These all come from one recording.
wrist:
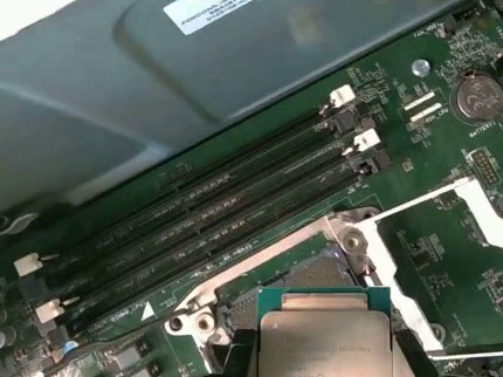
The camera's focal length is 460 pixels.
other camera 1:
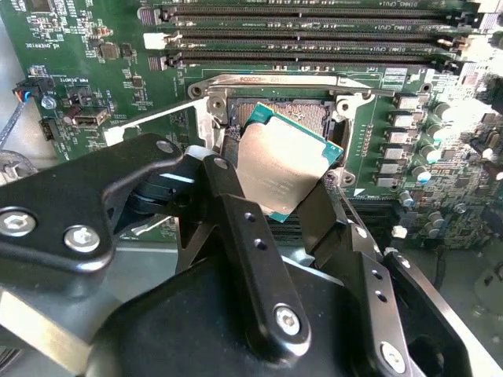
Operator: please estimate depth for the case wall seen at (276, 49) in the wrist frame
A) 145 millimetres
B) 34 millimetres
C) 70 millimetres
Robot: A) 145 millimetres
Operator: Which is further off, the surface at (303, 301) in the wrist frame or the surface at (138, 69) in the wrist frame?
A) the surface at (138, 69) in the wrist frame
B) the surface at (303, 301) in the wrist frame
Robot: B) the surface at (303, 301) in the wrist frame
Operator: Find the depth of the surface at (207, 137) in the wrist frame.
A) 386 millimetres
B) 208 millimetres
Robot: B) 208 millimetres
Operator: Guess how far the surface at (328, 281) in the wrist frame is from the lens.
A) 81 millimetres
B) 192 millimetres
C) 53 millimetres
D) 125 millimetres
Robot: B) 192 millimetres
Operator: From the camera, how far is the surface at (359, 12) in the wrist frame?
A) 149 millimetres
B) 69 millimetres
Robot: A) 149 millimetres
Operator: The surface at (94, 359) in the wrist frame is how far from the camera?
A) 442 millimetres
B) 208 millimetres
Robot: B) 208 millimetres
